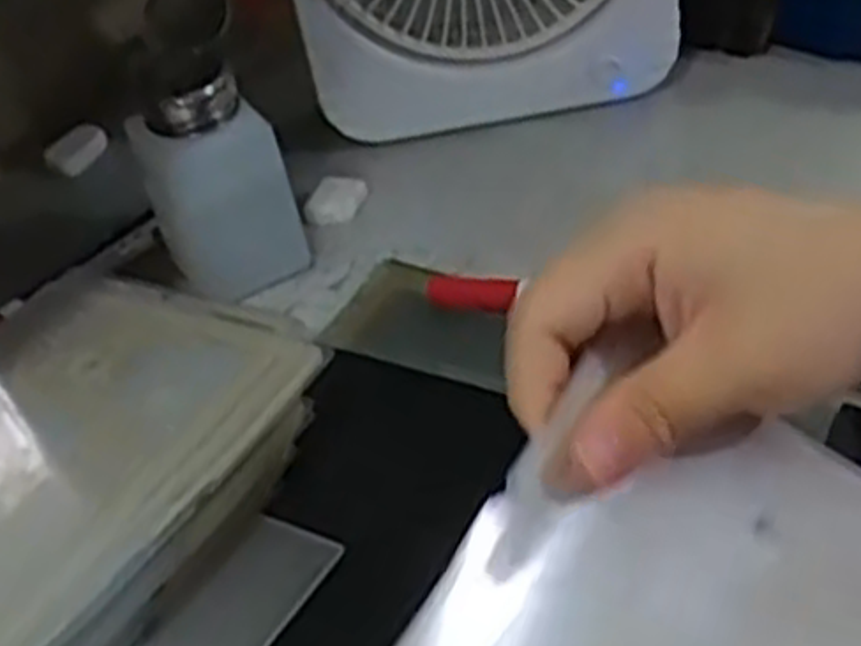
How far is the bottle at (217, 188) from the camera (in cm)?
51.2
